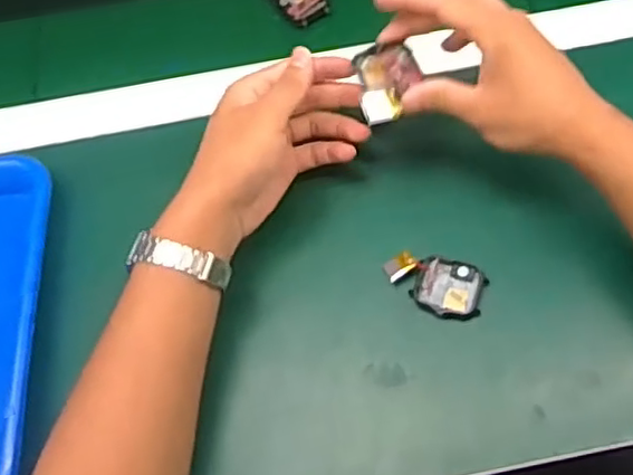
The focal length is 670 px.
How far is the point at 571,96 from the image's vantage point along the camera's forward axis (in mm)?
376

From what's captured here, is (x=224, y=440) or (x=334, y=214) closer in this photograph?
(x=224, y=440)

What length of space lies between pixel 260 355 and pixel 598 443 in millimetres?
220

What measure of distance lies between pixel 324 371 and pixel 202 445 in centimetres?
8.4

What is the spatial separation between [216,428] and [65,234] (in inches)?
7.16

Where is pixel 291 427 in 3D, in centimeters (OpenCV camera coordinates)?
(-1.4, 11.8, 42.5)

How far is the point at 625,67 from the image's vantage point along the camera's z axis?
521mm

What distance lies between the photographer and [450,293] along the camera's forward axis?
0.44 metres

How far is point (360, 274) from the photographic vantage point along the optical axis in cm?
46.8

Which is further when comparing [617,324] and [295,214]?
[295,214]

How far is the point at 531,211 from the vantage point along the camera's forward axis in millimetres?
454

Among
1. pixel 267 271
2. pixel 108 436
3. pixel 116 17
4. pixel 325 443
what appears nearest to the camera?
pixel 108 436

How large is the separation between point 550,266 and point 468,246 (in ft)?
0.19

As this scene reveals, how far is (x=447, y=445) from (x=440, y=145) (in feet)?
0.69

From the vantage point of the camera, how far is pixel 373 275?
46.6 centimetres

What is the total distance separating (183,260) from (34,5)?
1054mm

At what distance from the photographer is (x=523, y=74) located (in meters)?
0.38

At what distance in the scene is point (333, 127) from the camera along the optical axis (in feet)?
1.56

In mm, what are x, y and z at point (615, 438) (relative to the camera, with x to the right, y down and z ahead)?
(185, 125, 394)

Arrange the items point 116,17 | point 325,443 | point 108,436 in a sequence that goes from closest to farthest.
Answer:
point 108,436 < point 325,443 < point 116,17

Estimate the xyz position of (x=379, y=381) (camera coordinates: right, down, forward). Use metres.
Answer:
(0.041, 0.092, 0.430)

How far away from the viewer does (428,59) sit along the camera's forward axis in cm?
45.2

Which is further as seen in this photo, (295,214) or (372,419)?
(295,214)
